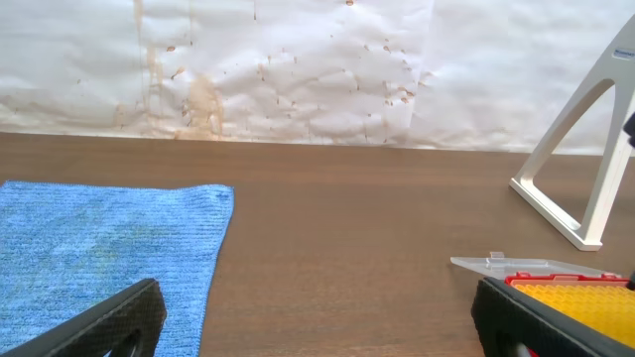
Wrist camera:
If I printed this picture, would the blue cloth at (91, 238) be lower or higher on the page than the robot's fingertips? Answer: higher
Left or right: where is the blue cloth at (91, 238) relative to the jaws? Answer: left
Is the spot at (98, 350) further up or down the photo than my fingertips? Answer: down
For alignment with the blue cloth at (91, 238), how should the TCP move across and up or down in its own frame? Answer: left by 9.5 in, down by 5.1 in
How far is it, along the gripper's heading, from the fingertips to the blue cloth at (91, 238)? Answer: around 7.3 in
